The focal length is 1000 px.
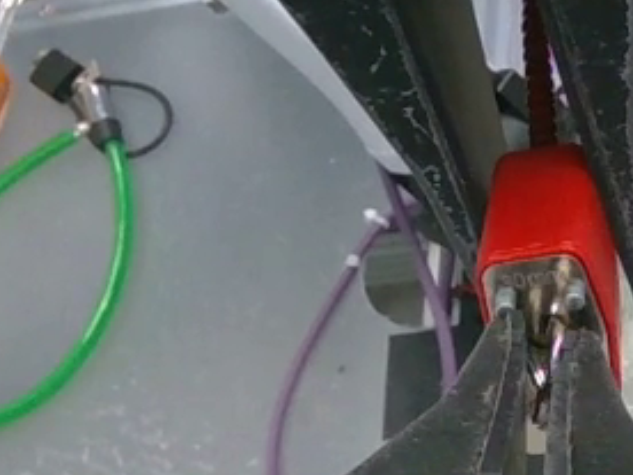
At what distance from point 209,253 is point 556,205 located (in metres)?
0.573

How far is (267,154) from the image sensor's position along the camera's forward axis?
735mm

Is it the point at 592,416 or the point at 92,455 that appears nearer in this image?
the point at 592,416

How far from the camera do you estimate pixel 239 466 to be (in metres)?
0.624

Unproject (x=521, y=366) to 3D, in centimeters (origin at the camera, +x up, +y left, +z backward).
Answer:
(-1.6, -2.5, -12.1)

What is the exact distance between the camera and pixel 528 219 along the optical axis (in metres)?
0.149

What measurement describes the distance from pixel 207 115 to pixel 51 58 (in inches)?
6.04

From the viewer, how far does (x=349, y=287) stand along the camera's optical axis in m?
0.649

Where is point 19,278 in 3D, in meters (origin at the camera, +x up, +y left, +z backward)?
(-0.029, 0.199, -0.776)

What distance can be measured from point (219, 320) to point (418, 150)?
533 millimetres

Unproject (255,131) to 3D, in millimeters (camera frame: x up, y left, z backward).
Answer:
(76, 39, -751)

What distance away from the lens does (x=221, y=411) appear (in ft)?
2.125

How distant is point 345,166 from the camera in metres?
0.699

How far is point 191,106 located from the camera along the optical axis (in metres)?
0.792

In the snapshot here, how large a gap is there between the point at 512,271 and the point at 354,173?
1.813 feet

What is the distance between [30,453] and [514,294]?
604 millimetres

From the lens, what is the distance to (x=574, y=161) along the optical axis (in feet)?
0.517

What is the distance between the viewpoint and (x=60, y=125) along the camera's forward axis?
839mm

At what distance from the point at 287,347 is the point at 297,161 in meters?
0.141
